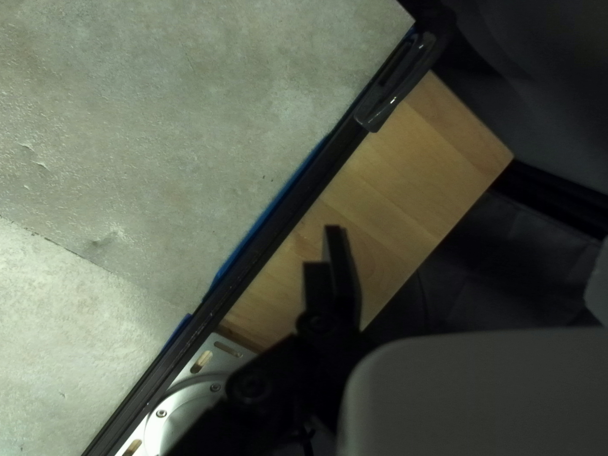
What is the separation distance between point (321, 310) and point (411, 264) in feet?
1.111

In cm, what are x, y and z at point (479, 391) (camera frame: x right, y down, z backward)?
(2.8, 2.6, -7.2)

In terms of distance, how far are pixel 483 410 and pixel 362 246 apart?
1.143 ft

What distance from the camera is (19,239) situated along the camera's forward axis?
339 mm

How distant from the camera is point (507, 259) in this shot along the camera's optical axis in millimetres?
1380

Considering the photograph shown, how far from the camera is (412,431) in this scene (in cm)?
6.8

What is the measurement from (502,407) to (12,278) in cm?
38.3

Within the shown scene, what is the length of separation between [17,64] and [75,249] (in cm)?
13.9

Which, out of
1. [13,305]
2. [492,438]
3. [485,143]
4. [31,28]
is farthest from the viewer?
[485,143]

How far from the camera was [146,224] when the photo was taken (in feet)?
1.174

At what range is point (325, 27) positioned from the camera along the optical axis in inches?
13.19

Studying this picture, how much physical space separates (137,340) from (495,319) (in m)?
1.284

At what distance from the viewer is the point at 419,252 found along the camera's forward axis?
432 mm

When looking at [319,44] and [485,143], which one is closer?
[319,44]

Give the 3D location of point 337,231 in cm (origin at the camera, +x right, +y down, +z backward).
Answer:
(1.0, 0.1, -14.1)

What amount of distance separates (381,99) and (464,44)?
0.235ft

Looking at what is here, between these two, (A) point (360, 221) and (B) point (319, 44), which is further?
(A) point (360, 221)

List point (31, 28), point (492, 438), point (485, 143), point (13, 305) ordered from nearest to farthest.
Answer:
1. point (492, 438)
2. point (31, 28)
3. point (13, 305)
4. point (485, 143)

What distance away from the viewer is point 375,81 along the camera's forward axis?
357 millimetres

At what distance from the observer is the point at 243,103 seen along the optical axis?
342 mm

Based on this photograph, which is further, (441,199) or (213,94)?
(441,199)

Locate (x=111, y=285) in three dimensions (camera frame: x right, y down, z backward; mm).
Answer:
(-161, 48, -370)

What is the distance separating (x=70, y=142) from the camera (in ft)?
1.058
